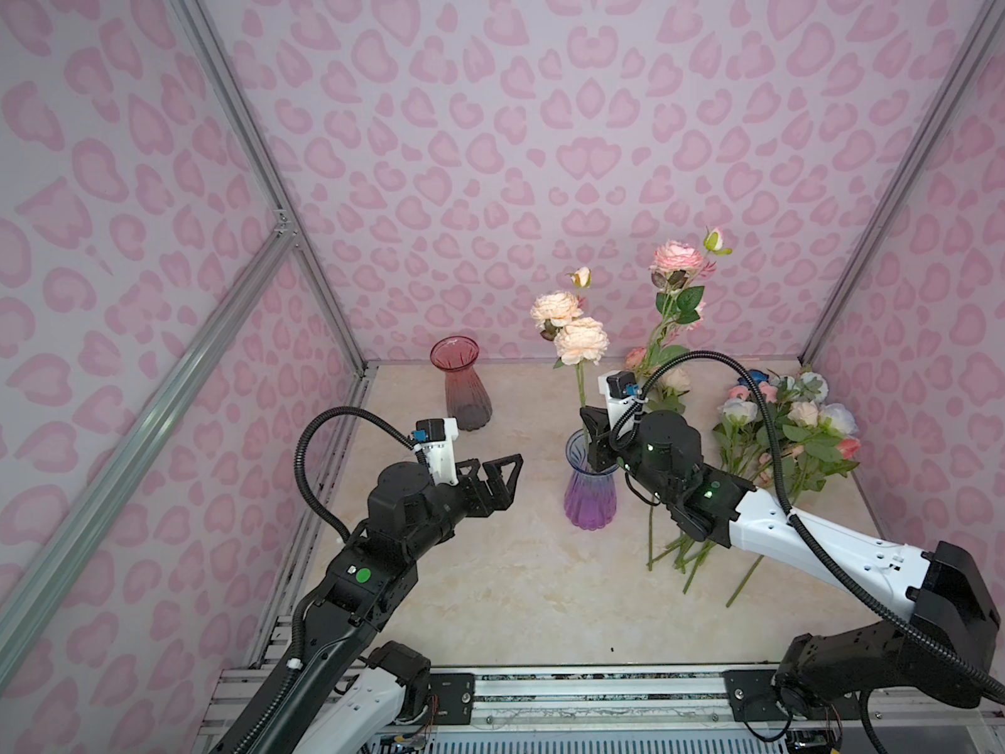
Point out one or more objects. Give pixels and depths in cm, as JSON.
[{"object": "left aluminium frame profile", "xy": [277, 243], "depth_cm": 89.3}]
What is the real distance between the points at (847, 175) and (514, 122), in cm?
64.2
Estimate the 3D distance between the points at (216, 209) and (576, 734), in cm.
102.4
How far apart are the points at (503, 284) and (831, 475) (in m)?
0.814
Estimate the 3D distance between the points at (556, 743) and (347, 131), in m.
1.083
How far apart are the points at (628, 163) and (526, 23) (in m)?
0.280
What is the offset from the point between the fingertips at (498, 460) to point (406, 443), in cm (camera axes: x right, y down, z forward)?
-10.4, -3.7, -11.1
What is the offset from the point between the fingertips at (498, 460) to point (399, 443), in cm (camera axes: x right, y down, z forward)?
-11.1, -3.7, -11.7
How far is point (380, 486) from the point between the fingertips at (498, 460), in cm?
22.5
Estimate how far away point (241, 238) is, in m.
0.834
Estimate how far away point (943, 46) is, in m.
0.750
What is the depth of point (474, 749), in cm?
71.1
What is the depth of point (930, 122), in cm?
81.3
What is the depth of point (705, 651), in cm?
79.8
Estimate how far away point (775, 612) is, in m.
0.840
